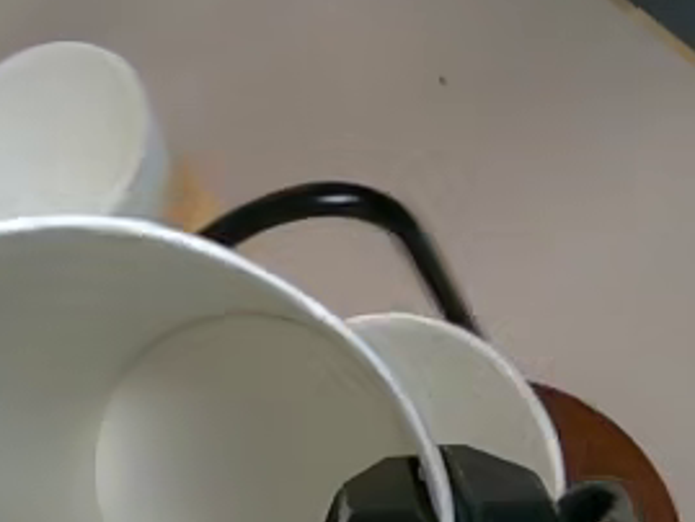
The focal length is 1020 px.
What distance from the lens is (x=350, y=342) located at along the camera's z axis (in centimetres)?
8.6

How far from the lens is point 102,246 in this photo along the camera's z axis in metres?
0.09

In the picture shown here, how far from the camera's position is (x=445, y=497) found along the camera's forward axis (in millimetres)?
81

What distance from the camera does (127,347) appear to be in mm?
145

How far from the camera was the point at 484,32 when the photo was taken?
34.4 cm

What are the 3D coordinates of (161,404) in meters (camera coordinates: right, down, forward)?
(-0.028, 0.022, 0.150)

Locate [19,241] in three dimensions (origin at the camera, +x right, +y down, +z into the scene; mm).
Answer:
(-27, -2, 83)

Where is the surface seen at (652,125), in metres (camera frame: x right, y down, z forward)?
(0.090, -0.040, 0.312)

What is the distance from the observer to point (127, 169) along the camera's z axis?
27.0 centimetres

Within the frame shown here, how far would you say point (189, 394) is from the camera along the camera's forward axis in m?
0.15

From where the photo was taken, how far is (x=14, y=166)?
0.28 meters

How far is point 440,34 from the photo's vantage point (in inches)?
13.74
